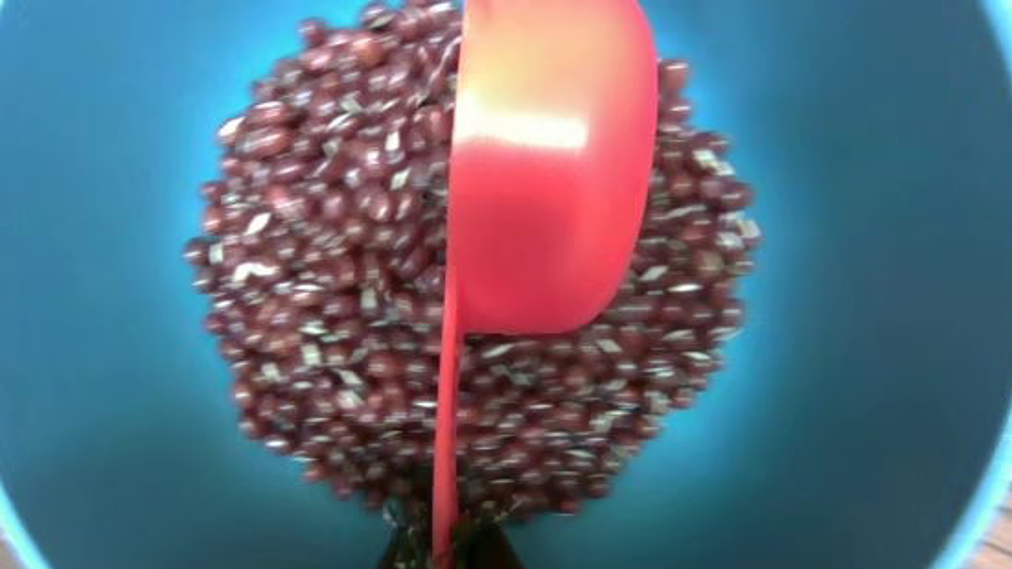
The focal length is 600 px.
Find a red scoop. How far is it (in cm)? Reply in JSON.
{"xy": [558, 83], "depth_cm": 9.0}
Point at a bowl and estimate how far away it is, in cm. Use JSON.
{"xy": [779, 536], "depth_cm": 11.0}
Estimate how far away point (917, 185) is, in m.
0.10
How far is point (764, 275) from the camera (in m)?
0.14
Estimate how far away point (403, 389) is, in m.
0.14
